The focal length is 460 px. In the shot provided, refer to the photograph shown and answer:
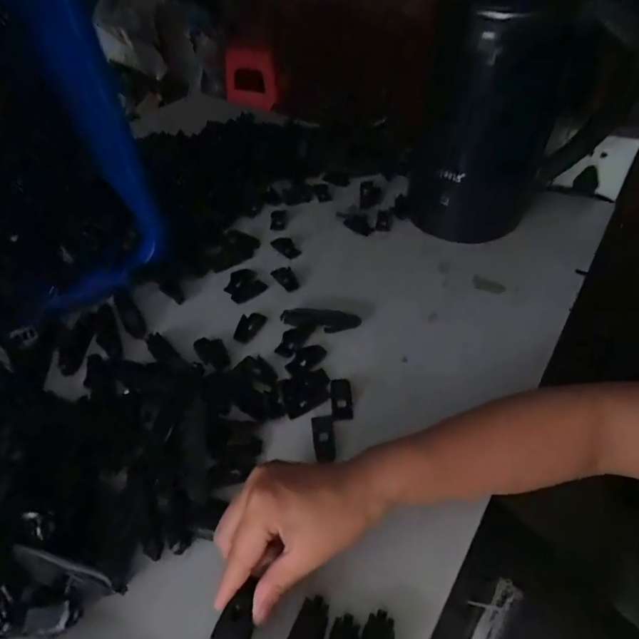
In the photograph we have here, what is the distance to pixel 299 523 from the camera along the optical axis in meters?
0.282

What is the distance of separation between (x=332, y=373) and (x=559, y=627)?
0.279 m

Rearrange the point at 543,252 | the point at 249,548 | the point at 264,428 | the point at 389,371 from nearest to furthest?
the point at 249,548 → the point at 264,428 → the point at 389,371 → the point at 543,252

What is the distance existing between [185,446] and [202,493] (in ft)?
0.142

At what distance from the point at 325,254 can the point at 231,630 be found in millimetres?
399

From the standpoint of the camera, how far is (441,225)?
61.8 cm

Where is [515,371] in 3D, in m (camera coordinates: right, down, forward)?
(0.182, 0.048, 0.429)

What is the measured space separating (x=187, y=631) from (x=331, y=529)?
0.385ft

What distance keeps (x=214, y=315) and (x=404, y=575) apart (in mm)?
310

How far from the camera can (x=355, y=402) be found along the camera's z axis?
0.418 meters

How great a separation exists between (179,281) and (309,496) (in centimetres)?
32.7

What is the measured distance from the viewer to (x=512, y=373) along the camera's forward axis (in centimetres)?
42.8

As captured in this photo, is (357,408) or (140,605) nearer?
(140,605)

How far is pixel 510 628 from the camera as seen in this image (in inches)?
15.14

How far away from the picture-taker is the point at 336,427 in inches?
15.81

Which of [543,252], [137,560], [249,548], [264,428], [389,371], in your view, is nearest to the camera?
[249,548]

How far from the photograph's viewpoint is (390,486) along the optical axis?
0.307 meters

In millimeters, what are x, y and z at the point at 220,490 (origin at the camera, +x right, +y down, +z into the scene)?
(-78, 135, 365)

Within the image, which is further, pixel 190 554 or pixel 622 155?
pixel 622 155

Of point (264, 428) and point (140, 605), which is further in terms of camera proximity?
point (264, 428)

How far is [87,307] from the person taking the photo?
49.5 cm

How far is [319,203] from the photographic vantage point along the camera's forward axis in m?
0.645

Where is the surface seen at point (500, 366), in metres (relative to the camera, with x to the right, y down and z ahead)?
(0.172, 0.045, 0.439)
